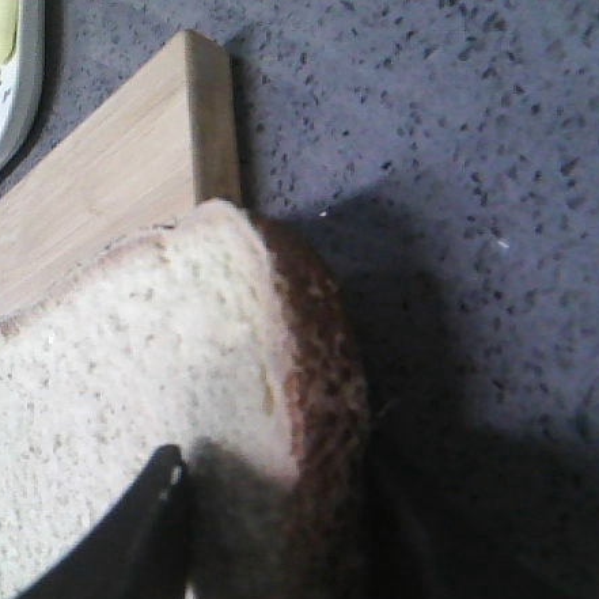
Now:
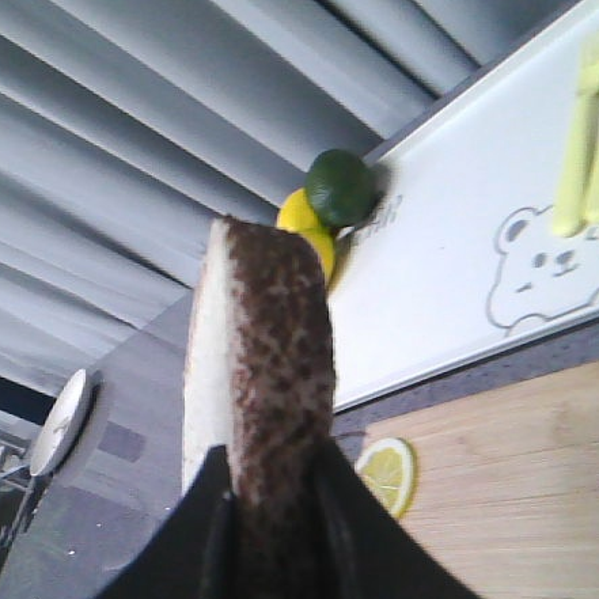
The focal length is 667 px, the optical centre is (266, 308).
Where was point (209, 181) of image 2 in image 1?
out of view
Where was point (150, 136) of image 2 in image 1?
out of view
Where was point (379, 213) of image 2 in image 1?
out of view
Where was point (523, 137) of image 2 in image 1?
out of view
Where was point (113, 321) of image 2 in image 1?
out of view
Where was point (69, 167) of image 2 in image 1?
out of view
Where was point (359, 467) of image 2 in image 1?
out of view
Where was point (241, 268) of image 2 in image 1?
moved
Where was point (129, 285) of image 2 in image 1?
out of view
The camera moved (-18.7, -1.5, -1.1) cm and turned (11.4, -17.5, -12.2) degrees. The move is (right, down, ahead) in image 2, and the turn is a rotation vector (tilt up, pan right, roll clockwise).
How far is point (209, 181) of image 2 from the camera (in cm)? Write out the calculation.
Match in image 1: out of view, so can't triangulate
Estimated depth ≈ 84.3 cm
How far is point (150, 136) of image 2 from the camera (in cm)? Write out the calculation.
Match in image 1: out of view, so can't triangulate
Estimated depth ≈ 80.8 cm
